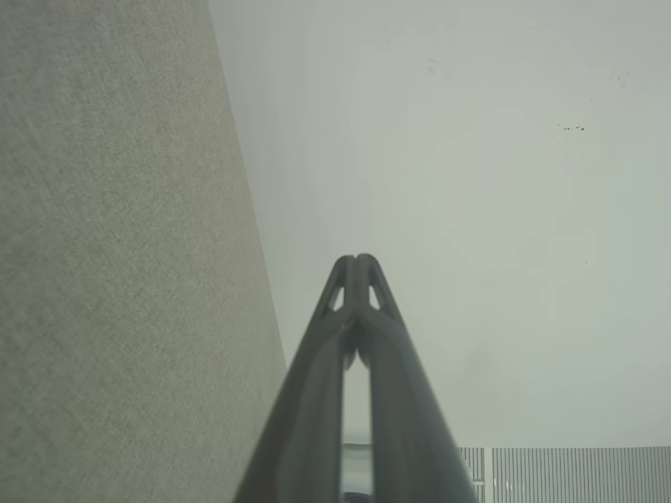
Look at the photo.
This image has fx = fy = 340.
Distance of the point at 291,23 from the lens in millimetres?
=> 494
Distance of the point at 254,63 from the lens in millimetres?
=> 533
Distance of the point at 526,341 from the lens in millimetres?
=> 833
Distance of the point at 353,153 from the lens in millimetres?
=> 600
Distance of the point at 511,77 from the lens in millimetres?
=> 495
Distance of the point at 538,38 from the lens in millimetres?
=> 459
